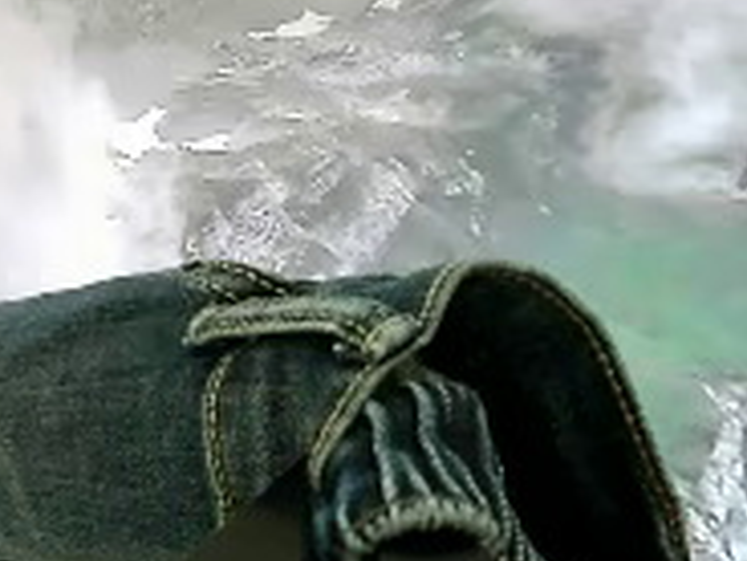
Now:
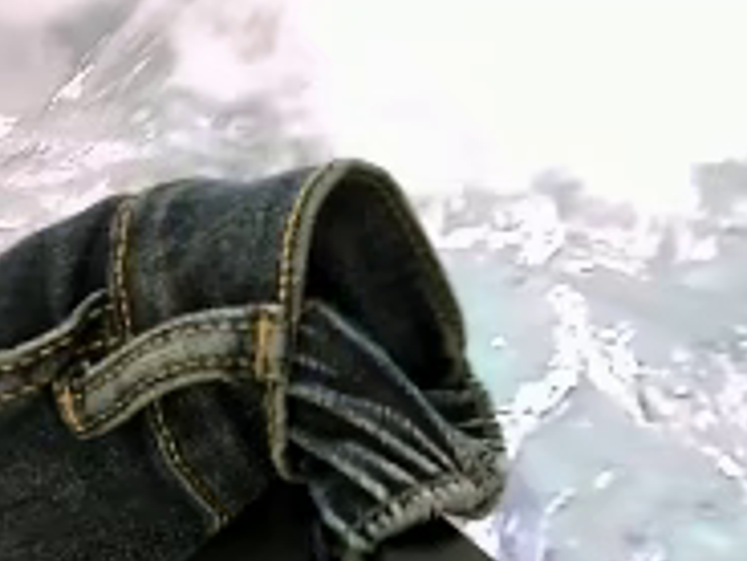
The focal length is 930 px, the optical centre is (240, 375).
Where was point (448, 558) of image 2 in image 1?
on the gripper
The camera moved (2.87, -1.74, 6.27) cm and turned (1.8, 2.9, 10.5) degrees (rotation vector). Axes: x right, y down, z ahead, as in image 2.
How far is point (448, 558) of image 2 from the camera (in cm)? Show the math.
In image 1: it moves with the camera, so can't triangulate
Depth by eye ≈ 12.2 cm
